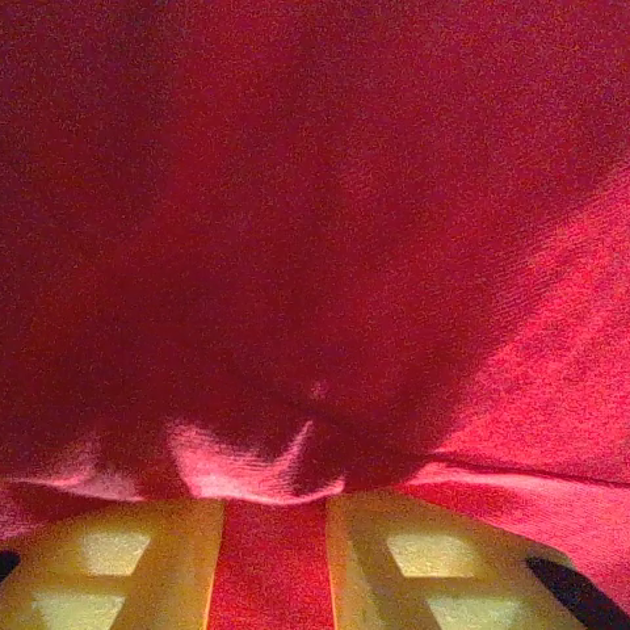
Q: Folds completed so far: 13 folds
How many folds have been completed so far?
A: 13 folds have been completed so far.
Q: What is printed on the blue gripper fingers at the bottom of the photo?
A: The gripper fingers are yellow, not blue, and no printing can be seen on them.
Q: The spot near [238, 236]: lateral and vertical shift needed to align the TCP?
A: Left by 0.2 inches, up by 2.1 inches.
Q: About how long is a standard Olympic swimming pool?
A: 50 metres
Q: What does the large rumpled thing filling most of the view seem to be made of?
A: Fabric
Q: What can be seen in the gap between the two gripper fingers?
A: Red cloth is visible between the two gripper fingers.
